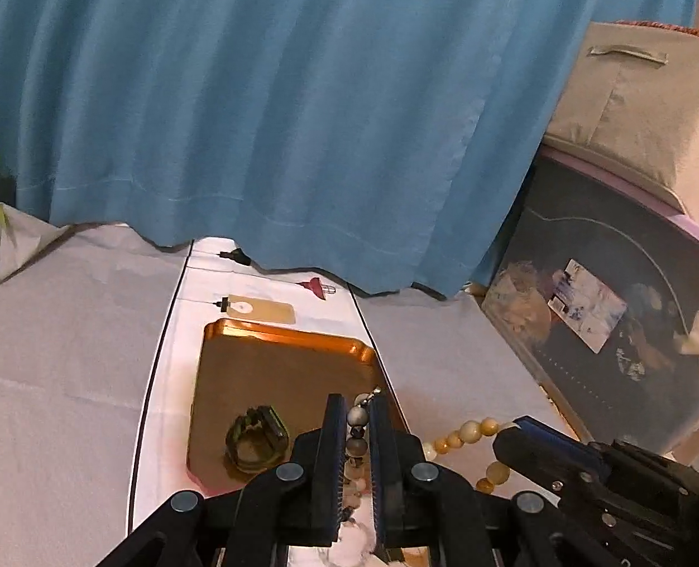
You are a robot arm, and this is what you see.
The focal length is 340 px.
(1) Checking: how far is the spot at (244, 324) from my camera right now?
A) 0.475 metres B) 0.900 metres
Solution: A
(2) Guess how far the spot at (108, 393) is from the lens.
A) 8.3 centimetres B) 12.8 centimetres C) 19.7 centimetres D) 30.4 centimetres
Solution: D
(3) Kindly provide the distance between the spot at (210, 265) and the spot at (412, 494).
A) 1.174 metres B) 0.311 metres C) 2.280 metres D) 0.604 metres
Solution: D
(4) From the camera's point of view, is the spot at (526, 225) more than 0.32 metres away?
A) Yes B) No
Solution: A
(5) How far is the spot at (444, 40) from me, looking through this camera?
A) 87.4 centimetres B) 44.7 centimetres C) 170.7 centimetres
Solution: B
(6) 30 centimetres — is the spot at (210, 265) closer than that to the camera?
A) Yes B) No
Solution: B
